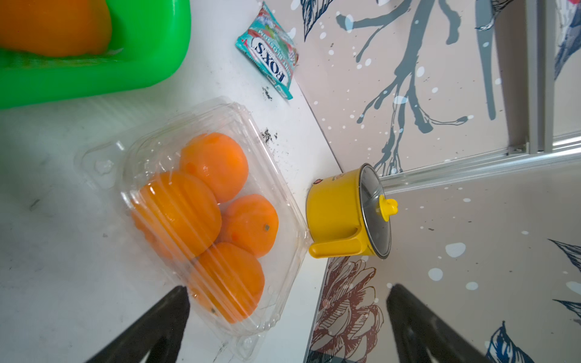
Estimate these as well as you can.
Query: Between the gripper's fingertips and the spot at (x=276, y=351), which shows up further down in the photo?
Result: The spot at (x=276, y=351) is further down in the photo.
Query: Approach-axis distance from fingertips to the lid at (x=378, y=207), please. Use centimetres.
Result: The along-axis distance from the fingertips to the lid at (x=378, y=207) works out to 25.7 centimetres.
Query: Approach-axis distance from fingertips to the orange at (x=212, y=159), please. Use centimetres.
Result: The along-axis distance from the fingertips to the orange at (x=212, y=159) works out to 13.2 centimetres.
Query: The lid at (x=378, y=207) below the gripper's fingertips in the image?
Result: No.
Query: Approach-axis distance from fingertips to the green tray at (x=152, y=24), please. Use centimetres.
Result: The along-axis distance from the fingertips to the green tray at (x=152, y=24) works out to 14.5 centimetres.
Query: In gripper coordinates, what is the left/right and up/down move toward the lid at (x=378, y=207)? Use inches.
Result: Aligning the claw with the lid at (x=378, y=207) in the tool frame takes 6.5 inches to the right and 4.9 inches down.
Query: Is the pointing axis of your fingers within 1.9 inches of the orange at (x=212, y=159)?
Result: No.
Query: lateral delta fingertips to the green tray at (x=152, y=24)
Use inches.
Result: To line the gripper up with the green tray at (x=152, y=24), it needs to move 4.6 inches to the left.
